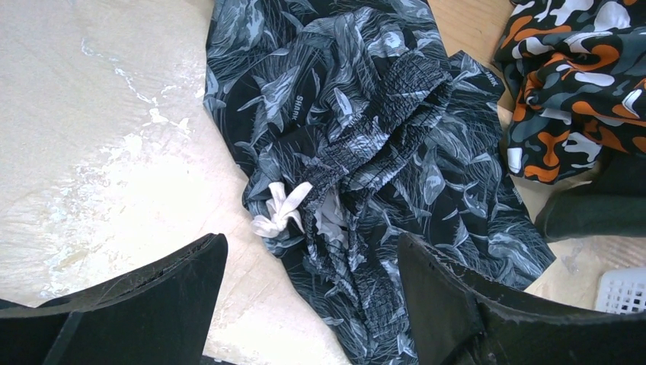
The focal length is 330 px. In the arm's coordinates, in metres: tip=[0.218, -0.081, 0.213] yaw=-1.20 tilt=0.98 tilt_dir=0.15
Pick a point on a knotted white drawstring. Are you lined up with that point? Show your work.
Knotted white drawstring: pixel (283, 204)
Where the gripper would land, going straight down: (263, 231)
Offset right in the image ≈ 0.014 m
Offset up in the image ≈ 0.024 m
Image right, in the arm's axes = (cos(yaw), sin(yaw)) = (cos(-1.20), sin(-1.20)) = (0.362, -0.932)
Image up, in the arm's axes = (-sin(yaw), cos(yaw)) = (0.932, 0.362)
Move = offset right × image right + offset up × image up = 0.014 × (0.362, -0.932) + 0.024 × (0.932, 0.362) = (0.027, -0.004) m
Goal = tip + move = (0.218, -0.081) + (0.027, -0.004) = (0.245, -0.085) m
Distance to move = √(0.027² + (-0.004)²) = 0.027 m
Lined up (within 0.02 m)? 0.027 ≥ 0.02, so no
